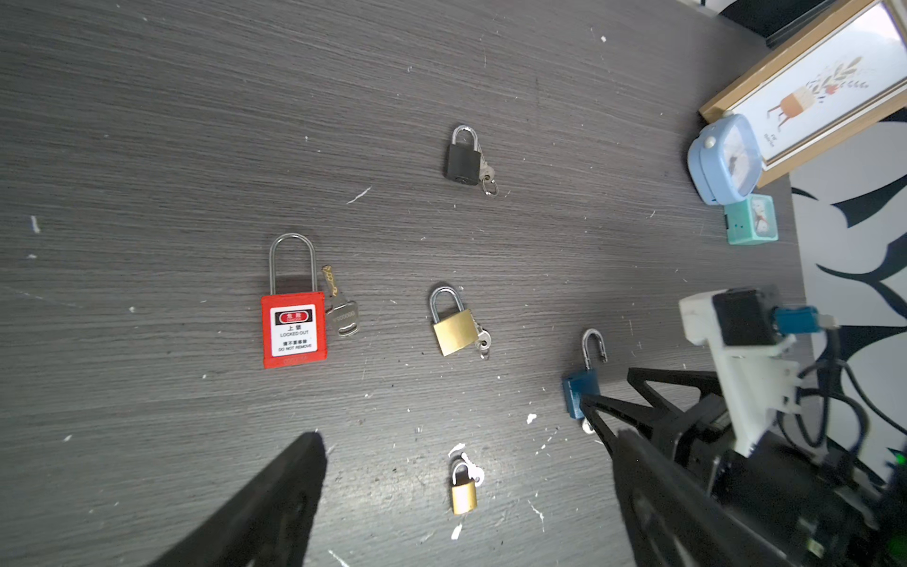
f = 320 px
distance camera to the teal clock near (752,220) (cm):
41.9
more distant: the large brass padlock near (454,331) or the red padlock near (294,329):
large brass padlock
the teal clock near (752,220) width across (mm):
67
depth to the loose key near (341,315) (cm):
24.5
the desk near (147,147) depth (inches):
8.4
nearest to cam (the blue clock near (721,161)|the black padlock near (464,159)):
black padlock
